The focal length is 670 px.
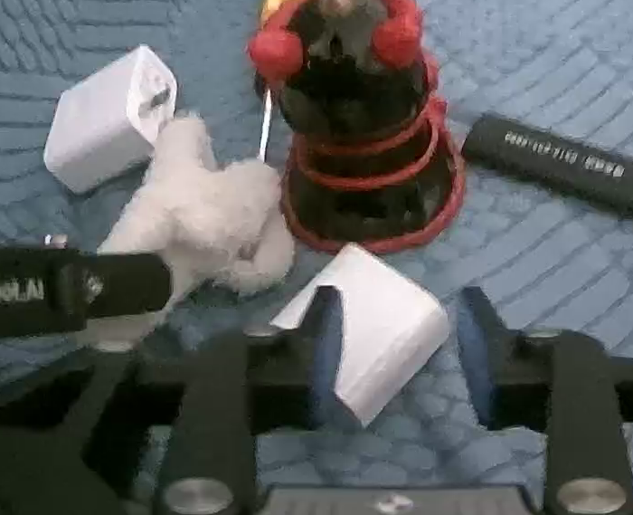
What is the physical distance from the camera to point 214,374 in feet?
0.287

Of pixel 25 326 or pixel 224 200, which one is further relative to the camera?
pixel 224 200

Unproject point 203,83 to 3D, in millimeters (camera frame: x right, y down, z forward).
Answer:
(-57, -85, 321)

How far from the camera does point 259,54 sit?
8.09 inches

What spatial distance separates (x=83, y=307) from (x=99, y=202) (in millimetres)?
148

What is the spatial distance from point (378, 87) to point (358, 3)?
0.096ft

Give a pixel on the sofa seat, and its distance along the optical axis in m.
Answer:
[612,52], 0.279 m

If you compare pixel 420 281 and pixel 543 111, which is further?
pixel 543 111

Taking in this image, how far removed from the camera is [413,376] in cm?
22.0

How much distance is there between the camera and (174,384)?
0.089 metres

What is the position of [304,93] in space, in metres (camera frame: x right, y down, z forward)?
(-0.004, -0.053, 0.214)

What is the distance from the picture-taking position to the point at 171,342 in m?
0.240

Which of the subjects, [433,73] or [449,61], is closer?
[433,73]

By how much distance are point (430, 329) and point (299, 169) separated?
8.2 centimetres

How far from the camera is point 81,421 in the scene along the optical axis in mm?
74

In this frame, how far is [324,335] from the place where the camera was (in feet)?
0.355

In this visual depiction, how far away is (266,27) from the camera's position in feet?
0.701

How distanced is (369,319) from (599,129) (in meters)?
0.134
